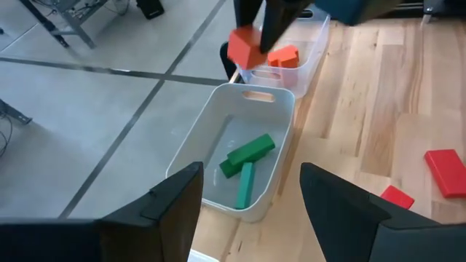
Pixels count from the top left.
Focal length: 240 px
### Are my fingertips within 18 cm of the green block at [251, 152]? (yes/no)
no

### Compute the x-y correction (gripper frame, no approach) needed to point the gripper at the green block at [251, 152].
1.6 cm to the right, 9.9 cm down

